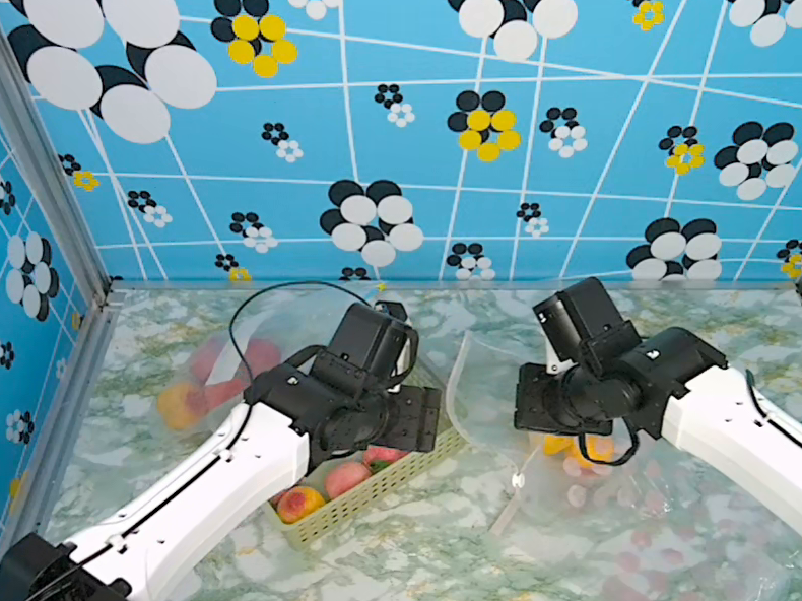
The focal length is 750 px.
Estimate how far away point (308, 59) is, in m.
0.972
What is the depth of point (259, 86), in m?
0.988
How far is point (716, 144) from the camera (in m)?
1.070
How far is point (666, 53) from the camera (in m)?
0.965
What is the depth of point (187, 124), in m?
1.048
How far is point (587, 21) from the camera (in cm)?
94.0
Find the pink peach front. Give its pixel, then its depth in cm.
(342, 477), 94.1 cm
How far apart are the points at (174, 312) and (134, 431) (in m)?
0.228
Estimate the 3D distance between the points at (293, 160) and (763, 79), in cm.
65.1
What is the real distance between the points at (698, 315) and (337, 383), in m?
0.763
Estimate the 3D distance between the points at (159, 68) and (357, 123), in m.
0.268
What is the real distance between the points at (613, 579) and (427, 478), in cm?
26.5
